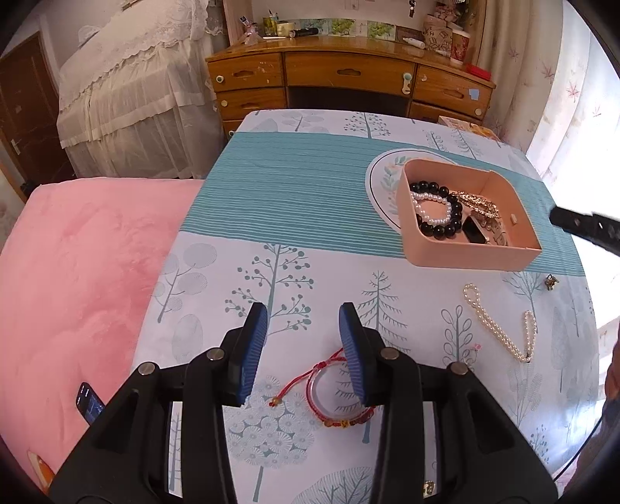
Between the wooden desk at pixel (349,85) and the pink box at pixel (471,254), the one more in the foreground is the pink box.
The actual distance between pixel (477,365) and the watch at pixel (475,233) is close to 14.8 cm.
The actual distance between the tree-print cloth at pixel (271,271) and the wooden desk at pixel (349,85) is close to 85.0 cm.
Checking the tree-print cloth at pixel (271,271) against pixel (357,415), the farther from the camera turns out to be the tree-print cloth at pixel (271,271).
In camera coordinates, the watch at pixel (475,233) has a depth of 22.5 cm.
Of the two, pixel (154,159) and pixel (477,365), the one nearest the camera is pixel (477,365).
